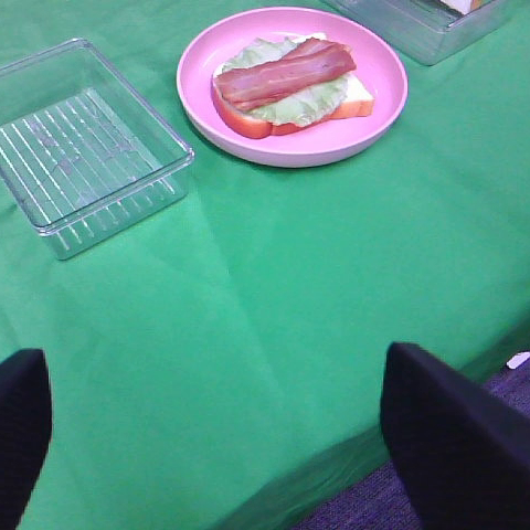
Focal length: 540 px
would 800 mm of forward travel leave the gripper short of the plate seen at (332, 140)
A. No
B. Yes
A.

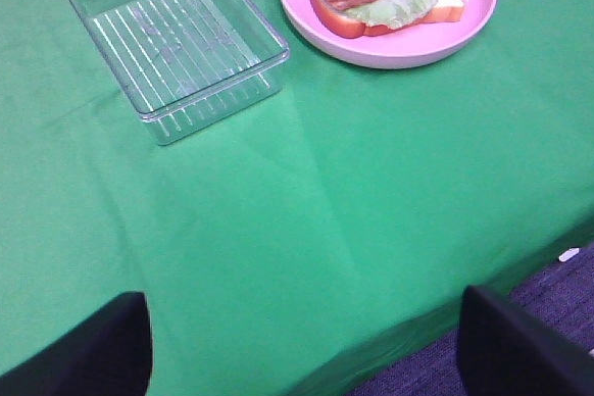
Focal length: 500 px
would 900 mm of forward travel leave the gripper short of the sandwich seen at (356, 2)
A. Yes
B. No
B.

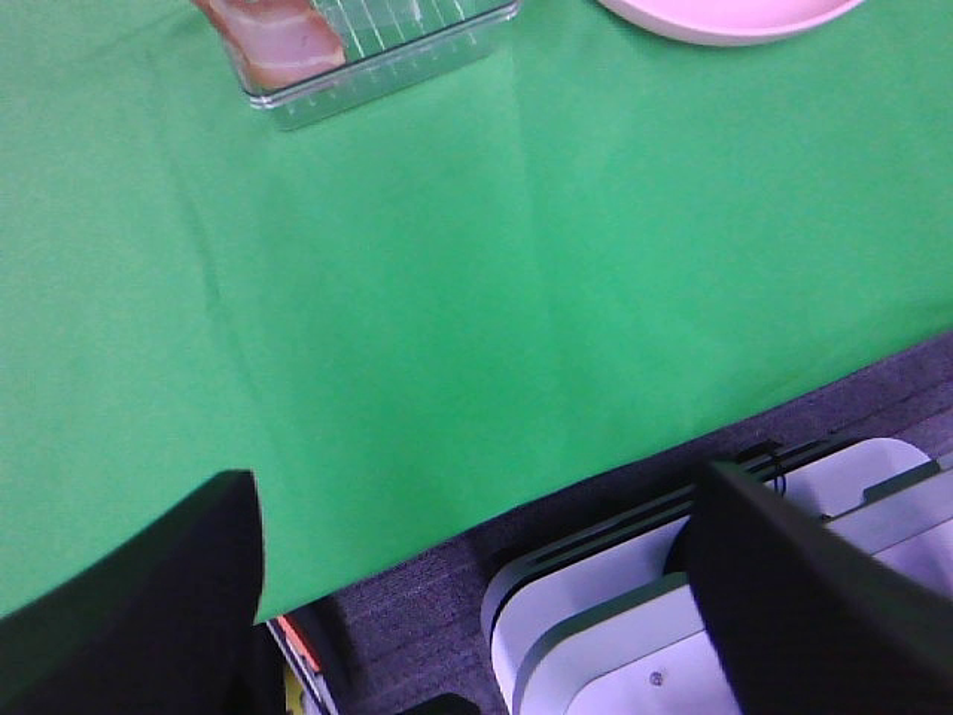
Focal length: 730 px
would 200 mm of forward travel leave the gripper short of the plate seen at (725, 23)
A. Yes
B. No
A.

